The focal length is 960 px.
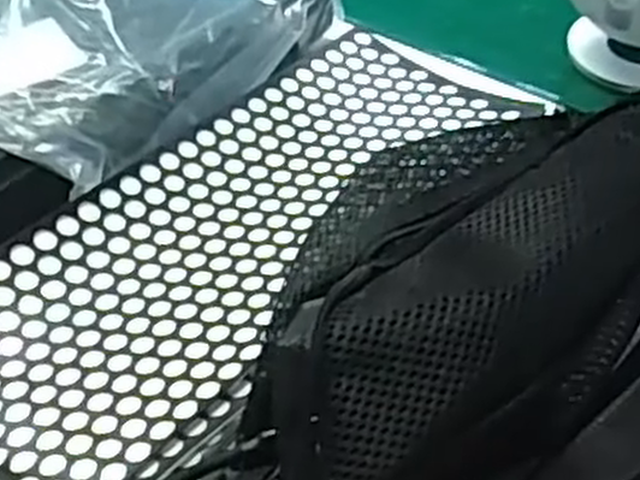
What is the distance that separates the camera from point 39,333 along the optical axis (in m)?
0.43

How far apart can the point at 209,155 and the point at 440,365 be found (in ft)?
0.73

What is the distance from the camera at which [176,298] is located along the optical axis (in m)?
0.44

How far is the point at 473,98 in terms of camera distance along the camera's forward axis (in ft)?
1.77

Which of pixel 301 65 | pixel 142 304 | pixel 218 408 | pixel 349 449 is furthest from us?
pixel 301 65

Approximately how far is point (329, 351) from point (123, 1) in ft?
0.96

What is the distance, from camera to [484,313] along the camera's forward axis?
0.33 meters

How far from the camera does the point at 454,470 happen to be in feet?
1.08

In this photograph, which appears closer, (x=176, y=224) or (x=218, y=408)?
(x=218, y=408)

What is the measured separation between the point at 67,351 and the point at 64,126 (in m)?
0.12

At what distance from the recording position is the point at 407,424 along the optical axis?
316 millimetres

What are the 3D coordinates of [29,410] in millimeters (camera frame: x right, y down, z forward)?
(-119, 71, 402)

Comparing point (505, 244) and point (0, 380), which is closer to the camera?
point (505, 244)

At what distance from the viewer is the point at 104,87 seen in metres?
0.52

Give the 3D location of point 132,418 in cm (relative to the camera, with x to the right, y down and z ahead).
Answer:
(-7.6, 7.3, 39.6)

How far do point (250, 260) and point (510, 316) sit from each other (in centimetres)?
16.1

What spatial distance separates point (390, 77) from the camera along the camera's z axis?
0.56 meters

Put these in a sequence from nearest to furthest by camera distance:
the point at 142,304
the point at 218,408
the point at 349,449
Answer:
the point at 349,449 < the point at 218,408 < the point at 142,304

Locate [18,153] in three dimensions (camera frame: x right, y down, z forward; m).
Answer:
(-0.144, -0.041, 0.477)

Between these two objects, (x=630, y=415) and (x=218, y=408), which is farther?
(x=218, y=408)

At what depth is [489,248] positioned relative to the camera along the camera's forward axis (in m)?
0.36

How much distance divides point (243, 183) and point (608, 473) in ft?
0.80

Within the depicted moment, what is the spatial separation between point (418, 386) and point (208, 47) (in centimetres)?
27.6
